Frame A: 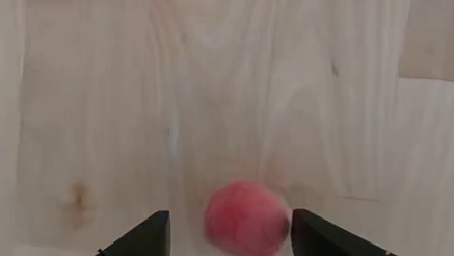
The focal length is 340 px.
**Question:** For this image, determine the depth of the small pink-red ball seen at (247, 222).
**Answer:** 120 mm

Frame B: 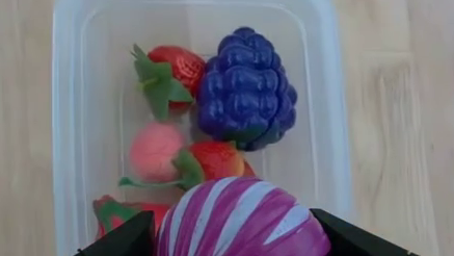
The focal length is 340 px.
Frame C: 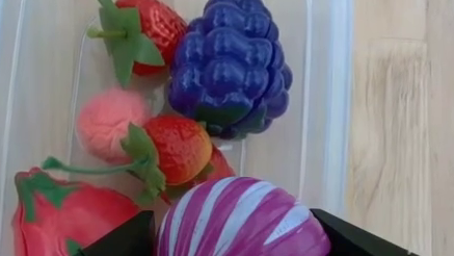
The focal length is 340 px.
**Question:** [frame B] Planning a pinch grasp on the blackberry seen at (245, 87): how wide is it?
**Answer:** 52 mm

